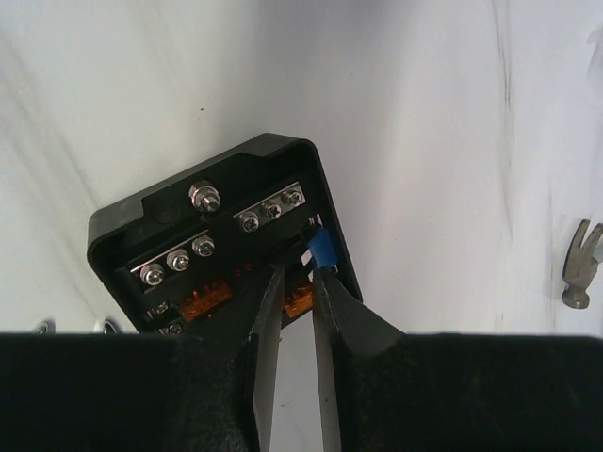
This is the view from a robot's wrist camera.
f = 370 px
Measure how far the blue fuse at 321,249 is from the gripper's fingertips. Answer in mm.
Around 16 mm to the blue fuse at 321,249.
